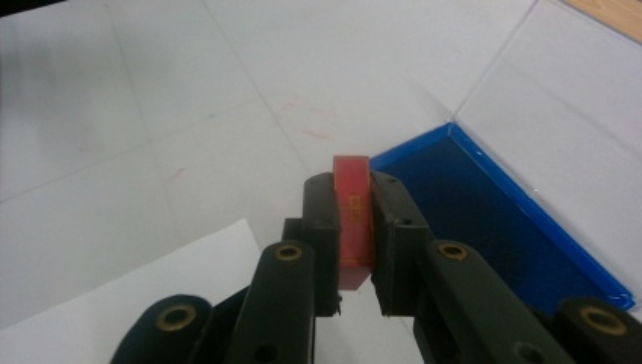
From the camera's point of view, how much farther is the blue box floor located at column 491, row 220 than the thin red card-like block located at column 352, row 217, in inches? 3.5 inches.
Camera-to-spot at pixel column 432, row 184 range, in inches? 7.7 inches.
What depth would a depth sensor at the camera report for the spot at pixel column 35, row 240, in inches? 8.2 inches.
how much further is the spot at pixel column 220, row 49 than the spot at pixel column 256, row 202 from the cam
Answer in inches. 3.5 inches.
Check whether the distance from the camera to the spot at pixel column 464, row 167 is below 10 inches. Yep.
What depth would a depth sensor at the camera report for the spot at pixel column 324, row 147, in inches? 9.2 inches.
Give the depth of the spot at pixel column 24, row 167 relative to the camera. Answer in inches. 9.4 inches.
